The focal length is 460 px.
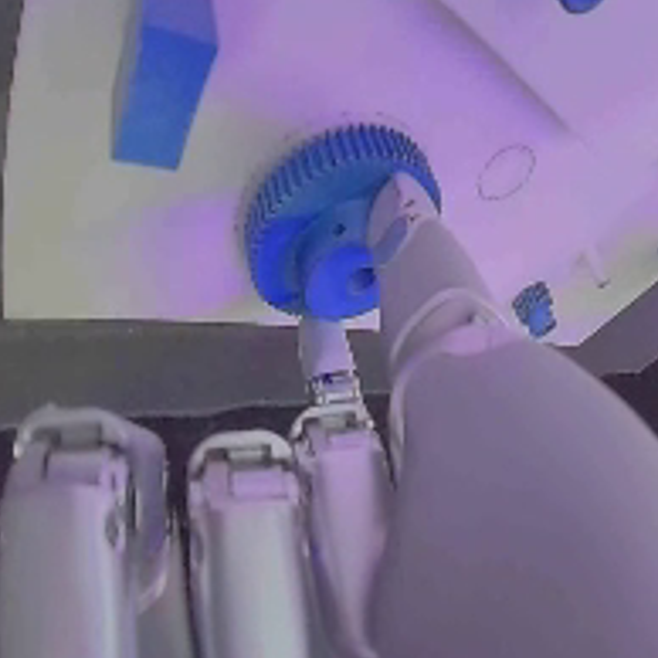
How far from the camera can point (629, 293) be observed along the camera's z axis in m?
0.305

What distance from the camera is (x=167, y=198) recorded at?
119mm

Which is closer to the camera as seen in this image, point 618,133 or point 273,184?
point 273,184

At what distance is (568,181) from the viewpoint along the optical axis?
164 mm

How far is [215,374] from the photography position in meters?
0.204

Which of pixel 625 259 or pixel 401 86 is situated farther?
pixel 625 259

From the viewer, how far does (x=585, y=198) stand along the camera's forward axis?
0.179 metres

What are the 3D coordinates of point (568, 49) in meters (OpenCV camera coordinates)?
(0.057, -0.060, 0.099)

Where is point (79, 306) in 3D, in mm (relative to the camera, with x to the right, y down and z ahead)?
(-80, -7, 139)

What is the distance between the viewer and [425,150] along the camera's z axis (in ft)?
0.437

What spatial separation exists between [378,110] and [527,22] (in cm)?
4.2

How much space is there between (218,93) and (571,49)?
86 mm

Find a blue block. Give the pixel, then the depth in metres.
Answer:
(167, 59), 0.065 metres

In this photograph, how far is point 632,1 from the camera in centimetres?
8.9

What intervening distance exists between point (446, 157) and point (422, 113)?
2.0 cm

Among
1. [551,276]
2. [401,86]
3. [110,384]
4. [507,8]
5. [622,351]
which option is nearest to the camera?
[507,8]

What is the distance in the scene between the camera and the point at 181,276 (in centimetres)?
14.4
